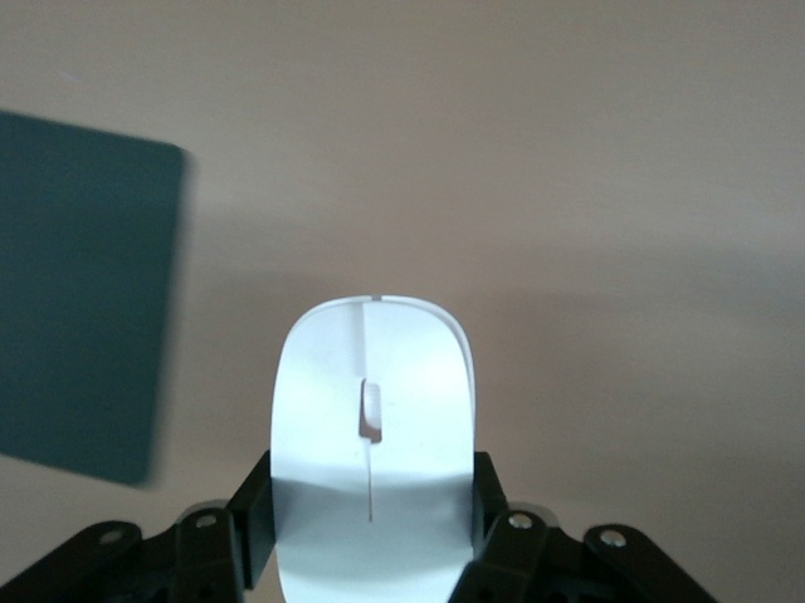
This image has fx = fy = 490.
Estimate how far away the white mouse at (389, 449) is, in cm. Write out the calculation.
Actual span ≈ 5.9 cm
Edge pixels: (272, 449), (472, 449)
Span in the image = 472 - 272 = 200 px
Depth = focal length * actual span / span in the image = 490 * 5.9 / 200 = 14.5 cm
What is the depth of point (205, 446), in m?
0.291
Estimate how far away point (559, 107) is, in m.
0.246
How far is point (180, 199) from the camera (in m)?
0.268
